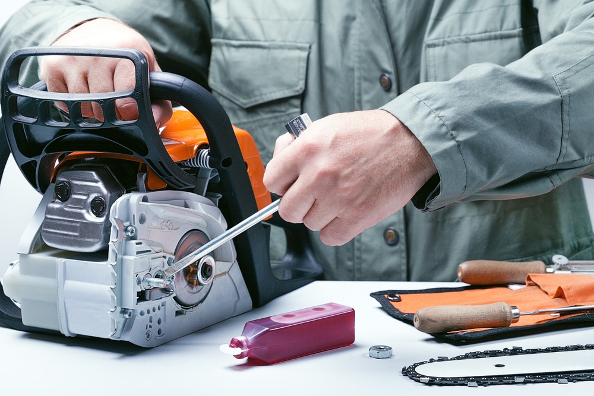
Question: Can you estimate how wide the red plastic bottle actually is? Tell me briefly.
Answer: Looks like 0.034 meters.

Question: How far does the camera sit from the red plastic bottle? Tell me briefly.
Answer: About 0.707 meters.

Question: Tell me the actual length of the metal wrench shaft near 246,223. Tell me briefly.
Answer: Maybe 0.161 meters.

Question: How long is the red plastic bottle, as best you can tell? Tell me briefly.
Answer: around 0.101 meters

